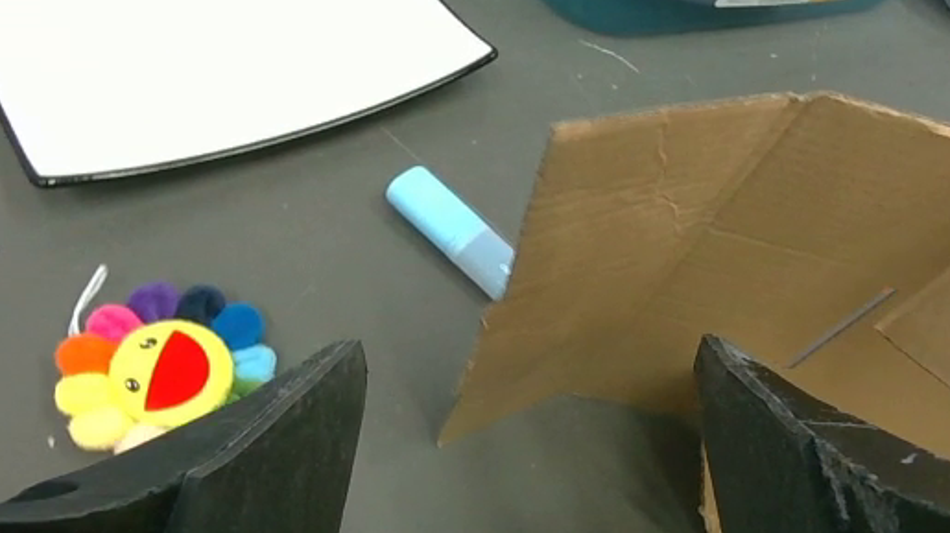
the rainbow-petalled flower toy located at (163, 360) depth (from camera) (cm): 24.7
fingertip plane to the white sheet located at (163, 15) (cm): 22.7
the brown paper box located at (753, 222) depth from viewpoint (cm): 18.5
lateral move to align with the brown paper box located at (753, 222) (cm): right 5.8
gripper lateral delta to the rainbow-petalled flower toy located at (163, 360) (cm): left 12.5
